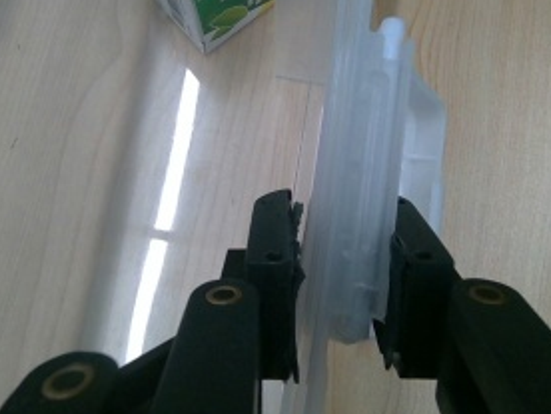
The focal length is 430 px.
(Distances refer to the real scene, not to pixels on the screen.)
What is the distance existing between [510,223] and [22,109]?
0.211m

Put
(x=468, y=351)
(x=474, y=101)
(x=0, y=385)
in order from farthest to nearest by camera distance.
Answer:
(x=474, y=101), (x=0, y=385), (x=468, y=351)

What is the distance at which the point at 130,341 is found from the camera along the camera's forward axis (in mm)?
171

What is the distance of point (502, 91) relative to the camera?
0.191 metres

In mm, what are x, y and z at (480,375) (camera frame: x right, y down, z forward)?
(29, 24, 61)

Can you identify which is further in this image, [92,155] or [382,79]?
[92,155]

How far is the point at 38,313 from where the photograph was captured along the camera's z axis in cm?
17.1

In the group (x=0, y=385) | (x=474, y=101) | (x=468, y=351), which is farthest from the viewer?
(x=474, y=101)

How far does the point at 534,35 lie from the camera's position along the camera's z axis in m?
0.195

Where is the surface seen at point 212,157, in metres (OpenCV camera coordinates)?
(-0.026, -0.021, 0.182)

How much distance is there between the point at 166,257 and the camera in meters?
0.176

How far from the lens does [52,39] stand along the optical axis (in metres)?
0.186

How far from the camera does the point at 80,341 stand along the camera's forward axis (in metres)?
0.170

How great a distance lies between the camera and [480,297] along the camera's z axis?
0.234ft

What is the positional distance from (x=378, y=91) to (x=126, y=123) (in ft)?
0.433

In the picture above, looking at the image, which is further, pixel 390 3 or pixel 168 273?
pixel 390 3

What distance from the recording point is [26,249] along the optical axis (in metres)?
0.174

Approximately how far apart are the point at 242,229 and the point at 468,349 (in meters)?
0.122

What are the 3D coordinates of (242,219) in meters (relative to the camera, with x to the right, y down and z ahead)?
(-0.013, 0.005, 0.179)

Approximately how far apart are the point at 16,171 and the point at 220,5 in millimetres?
106

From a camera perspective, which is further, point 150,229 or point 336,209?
point 150,229
